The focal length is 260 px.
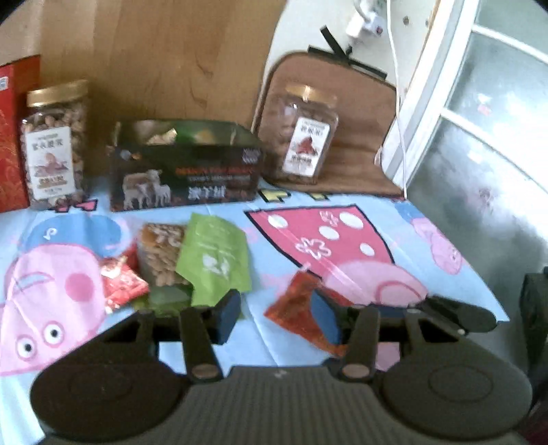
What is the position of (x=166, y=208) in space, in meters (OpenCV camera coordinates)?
(-0.139, -0.034, 0.293)

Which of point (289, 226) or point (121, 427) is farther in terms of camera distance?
point (289, 226)

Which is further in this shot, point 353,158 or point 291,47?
point 353,158

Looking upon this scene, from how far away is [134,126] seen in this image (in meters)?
0.303

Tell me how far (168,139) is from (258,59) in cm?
21.1

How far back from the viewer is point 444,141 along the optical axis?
50.5 cm

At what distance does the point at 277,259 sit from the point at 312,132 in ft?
0.743

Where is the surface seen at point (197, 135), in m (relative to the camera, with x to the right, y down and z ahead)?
(-0.129, -0.156, 0.361)

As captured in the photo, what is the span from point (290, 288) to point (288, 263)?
0.037m

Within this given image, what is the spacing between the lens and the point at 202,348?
0.068 m

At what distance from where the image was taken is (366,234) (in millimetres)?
362

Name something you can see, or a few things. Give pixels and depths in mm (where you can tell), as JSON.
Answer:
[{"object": "open dark snack box", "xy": [185, 178], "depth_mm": 283}, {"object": "gold-lidded nut jar", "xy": [51, 147]}, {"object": "green pouch", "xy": [216, 257], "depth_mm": 223}, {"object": "cartoon-print tablecloth", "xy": [343, 239], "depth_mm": 336}, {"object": "small red sachet", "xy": [120, 284], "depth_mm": 169}]

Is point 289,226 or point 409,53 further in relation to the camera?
point 409,53

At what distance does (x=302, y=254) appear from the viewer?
11.42 inches

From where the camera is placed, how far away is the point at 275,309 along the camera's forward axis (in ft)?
0.713

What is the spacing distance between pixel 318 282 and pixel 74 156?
31.4 centimetres

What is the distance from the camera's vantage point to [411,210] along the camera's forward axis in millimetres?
505

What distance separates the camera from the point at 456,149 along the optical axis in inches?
18.94
